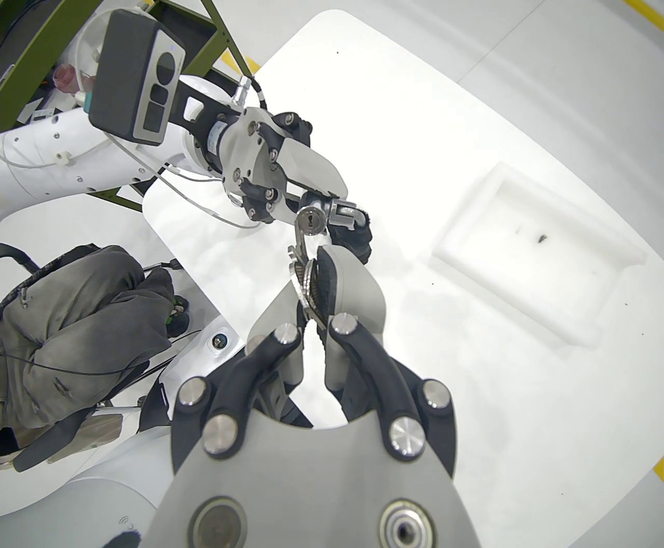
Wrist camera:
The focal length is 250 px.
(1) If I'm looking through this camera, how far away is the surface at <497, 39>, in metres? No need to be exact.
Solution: Roughly 1.00m.
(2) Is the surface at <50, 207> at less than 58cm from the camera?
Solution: No.
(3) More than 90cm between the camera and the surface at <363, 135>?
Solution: No.
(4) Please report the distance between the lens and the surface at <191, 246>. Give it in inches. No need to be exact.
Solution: Maybe 19in.
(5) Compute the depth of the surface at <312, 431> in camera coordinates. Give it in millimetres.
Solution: Estimated at 61mm.
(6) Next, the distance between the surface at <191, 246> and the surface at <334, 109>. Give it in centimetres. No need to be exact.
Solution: I'd say 38cm.
